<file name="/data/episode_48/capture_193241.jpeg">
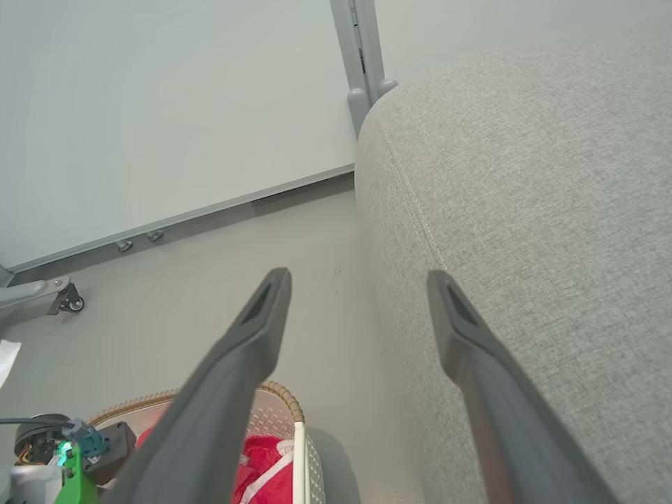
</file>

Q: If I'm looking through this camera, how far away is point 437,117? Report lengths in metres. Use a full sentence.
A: Measured from the camera, point 437,117 is 0.288 m away.
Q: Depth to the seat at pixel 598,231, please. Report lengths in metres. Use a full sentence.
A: The photo places the seat at pixel 598,231 at a depth of 0.158 m.
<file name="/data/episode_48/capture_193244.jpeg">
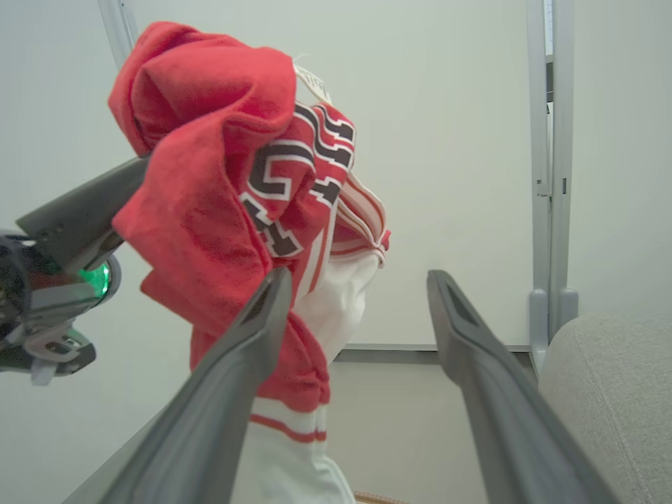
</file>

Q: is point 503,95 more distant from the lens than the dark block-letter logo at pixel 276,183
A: yes
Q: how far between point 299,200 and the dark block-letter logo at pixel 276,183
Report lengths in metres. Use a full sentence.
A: Measured point to point, point 299,200 and the dark block-letter logo at pixel 276,183 are 0.011 m apart.
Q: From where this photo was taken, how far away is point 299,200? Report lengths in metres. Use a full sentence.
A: Measured from the camera, point 299,200 is 0.130 m away.
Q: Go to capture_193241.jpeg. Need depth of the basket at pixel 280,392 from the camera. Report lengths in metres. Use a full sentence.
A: From the lens, the basket at pixel 280,392 is about 0.357 m away.
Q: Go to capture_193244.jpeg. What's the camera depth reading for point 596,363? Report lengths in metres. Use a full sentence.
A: The distance from the camera to point 596,363 is 0.407 m.
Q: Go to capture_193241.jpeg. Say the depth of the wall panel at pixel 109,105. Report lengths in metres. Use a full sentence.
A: The distance between the lens and the wall panel at pixel 109,105 is 0.646 m.
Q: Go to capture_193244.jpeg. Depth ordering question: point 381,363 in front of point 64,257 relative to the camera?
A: no
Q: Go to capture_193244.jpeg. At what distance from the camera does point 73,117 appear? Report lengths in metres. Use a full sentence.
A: The distance between the camera and point 73,117 comes out to 0.750 m.
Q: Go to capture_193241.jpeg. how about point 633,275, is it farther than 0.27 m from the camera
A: no
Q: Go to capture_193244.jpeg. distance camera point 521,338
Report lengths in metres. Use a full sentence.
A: Relative to the camera, point 521,338 sits at a depth of 0.859 m.
